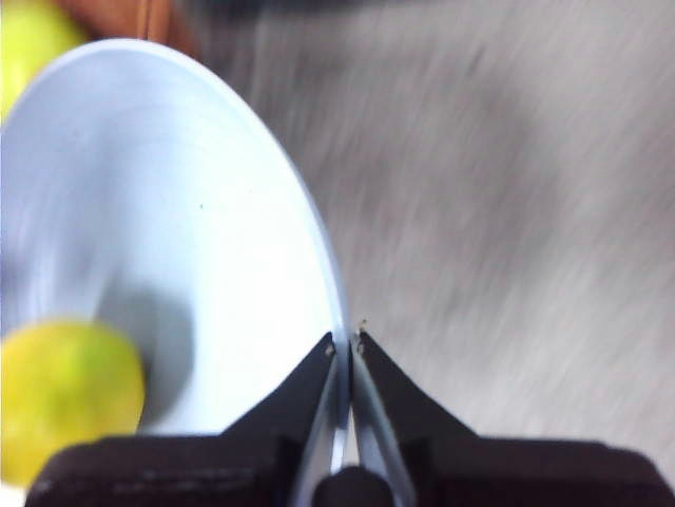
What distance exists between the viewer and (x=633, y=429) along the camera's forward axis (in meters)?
0.199

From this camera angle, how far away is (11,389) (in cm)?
16.5

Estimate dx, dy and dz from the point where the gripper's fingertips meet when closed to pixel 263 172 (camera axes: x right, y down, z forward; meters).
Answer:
(-0.028, -0.055, 0.031)

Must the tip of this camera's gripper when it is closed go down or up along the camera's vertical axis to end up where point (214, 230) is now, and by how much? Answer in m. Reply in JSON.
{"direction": "up", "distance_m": 0.037}

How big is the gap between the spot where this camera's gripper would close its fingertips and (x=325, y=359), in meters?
0.015

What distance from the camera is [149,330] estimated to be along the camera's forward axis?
0.643 ft

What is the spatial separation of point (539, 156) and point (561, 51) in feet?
0.157

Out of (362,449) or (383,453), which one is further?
(362,449)

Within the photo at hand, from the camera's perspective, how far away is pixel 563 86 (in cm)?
21.5

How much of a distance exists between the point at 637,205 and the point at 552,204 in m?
0.033

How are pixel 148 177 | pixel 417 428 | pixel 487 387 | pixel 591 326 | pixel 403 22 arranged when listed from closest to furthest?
1. pixel 417 428
2. pixel 148 177
3. pixel 591 326
4. pixel 487 387
5. pixel 403 22

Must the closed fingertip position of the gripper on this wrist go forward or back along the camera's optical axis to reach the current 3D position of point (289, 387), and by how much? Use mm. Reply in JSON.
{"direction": "back", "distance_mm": 26}

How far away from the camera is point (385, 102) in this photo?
256 mm

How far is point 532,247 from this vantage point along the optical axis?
21.9 centimetres

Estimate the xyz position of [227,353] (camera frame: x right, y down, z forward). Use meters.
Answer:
(-0.044, 0.037, 0.176)

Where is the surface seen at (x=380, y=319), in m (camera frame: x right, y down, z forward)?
(0.018, 0.036, 0.254)

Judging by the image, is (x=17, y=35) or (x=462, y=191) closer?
(x=462, y=191)

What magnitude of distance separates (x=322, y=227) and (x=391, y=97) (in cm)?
15.4

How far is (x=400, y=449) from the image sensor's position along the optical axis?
0.074 meters

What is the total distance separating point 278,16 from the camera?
0.950ft

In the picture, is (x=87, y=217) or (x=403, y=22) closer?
(x=87, y=217)

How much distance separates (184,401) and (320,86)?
0.185m

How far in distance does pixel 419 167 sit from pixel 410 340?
0.090 meters

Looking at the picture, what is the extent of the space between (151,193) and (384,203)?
119mm

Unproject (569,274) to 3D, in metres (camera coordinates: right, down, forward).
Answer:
(0.099, 0.010, 0.212)

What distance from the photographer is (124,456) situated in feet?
0.181

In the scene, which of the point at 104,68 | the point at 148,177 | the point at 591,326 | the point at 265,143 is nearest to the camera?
the point at 265,143
